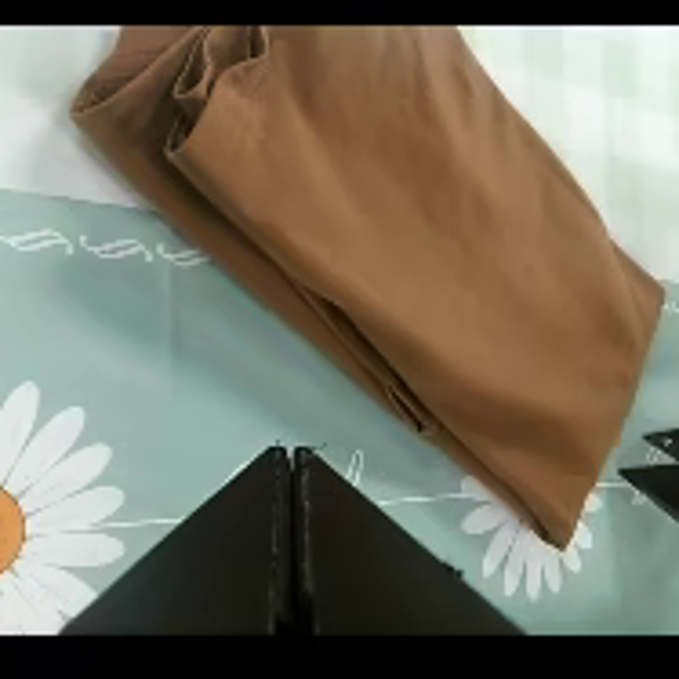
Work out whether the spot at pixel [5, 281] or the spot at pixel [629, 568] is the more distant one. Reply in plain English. Of the spot at pixel [5, 281] and the spot at pixel [629, 568], the more distant from the viewpoint is the spot at pixel [629, 568].
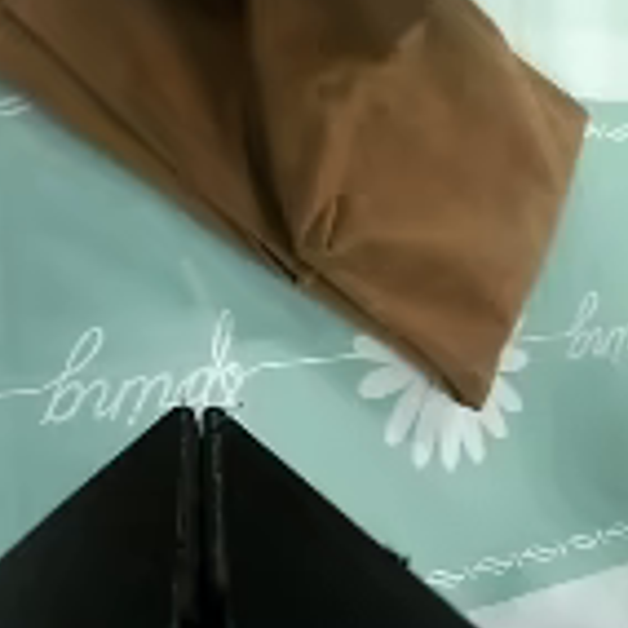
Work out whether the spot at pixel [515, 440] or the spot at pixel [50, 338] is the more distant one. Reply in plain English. Of the spot at pixel [515, 440] and the spot at pixel [50, 338], the more distant from the viewpoint is the spot at pixel [515, 440].
